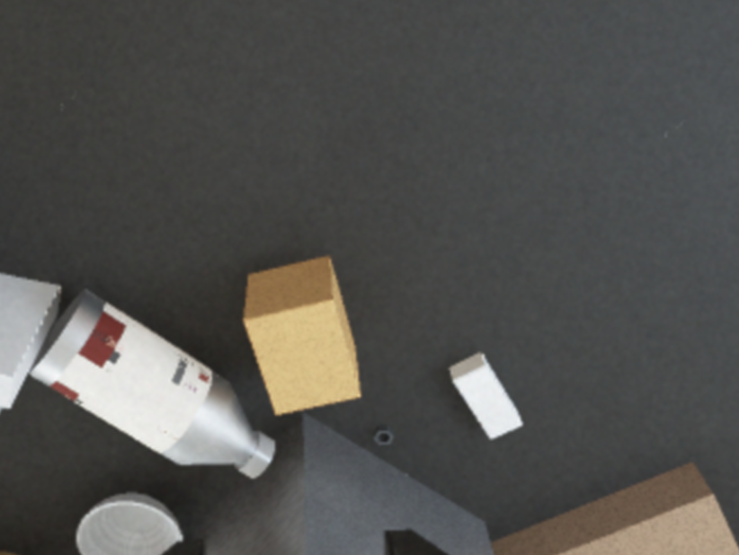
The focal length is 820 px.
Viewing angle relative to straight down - 29°
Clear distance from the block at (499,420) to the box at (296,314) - 70 millimetres
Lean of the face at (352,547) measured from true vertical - 0°
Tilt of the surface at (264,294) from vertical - 0°
